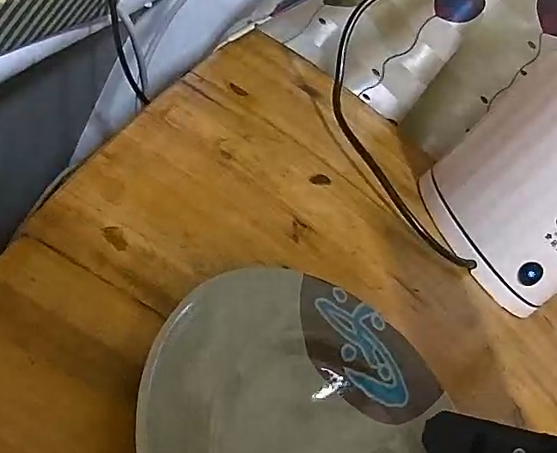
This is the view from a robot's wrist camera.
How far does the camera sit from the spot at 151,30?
About 50.5 centimetres.
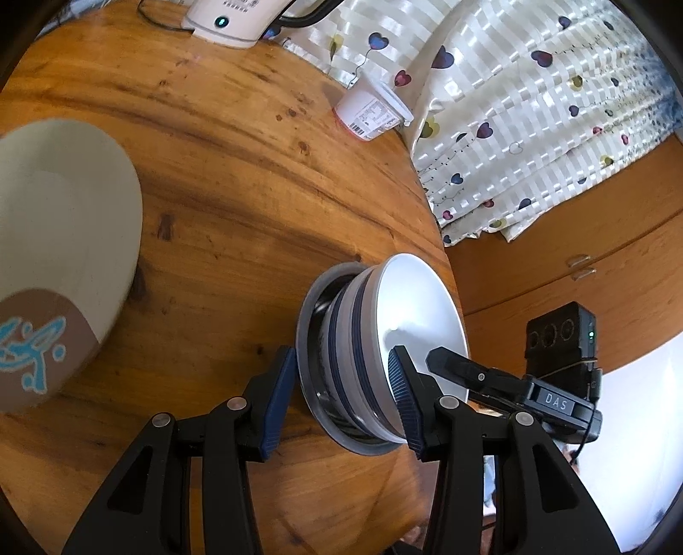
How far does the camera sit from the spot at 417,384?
About 8.7 centimetres.
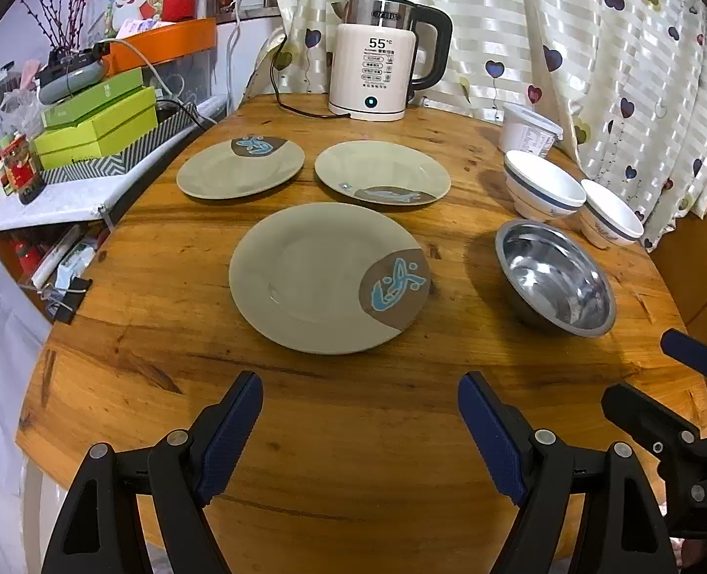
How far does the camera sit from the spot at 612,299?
About 19.3 centimetres.
